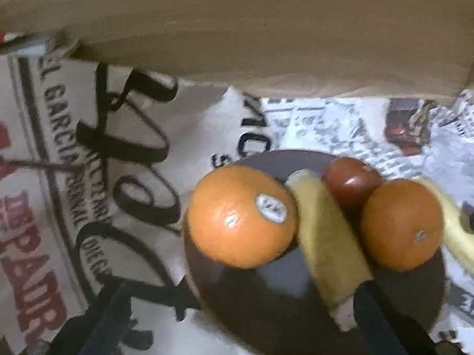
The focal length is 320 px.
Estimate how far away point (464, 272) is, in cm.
22.3
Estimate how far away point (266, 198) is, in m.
0.180
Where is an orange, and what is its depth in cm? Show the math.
Pixel: (241, 213)
Opposite edges: (190, 200), (294, 235)
Size in pixels = √((294 − 190)² + (235 − 200)²) = 110 px
Physical size ≈ 6.4 cm
Distance = focal length × physical size ÷ size in pixels = 320 × 6.4 ÷ 110 = 18.6 cm
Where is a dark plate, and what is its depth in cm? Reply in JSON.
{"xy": [272, 307], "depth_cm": 19.0}
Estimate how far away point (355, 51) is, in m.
0.310
